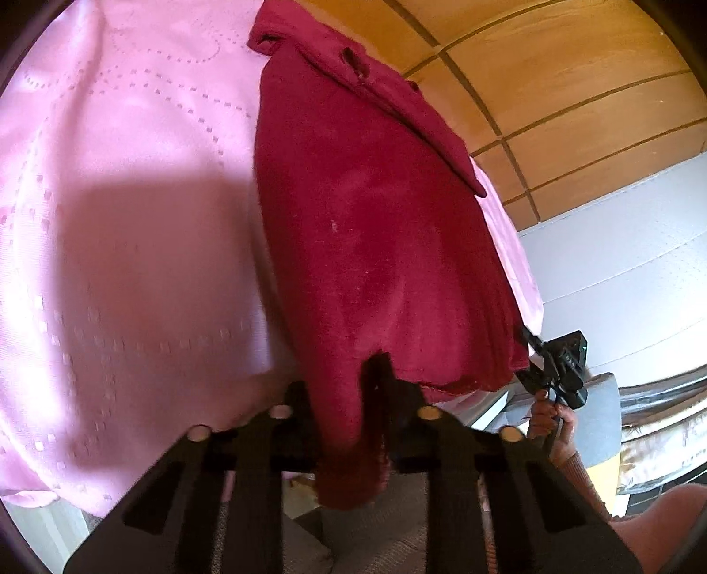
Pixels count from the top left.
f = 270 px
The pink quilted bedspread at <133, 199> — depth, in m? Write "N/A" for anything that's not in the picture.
0.074 m
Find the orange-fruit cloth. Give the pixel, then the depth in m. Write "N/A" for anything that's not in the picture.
N/A
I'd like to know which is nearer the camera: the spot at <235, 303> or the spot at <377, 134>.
the spot at <235, 303>
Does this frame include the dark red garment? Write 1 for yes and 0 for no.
1
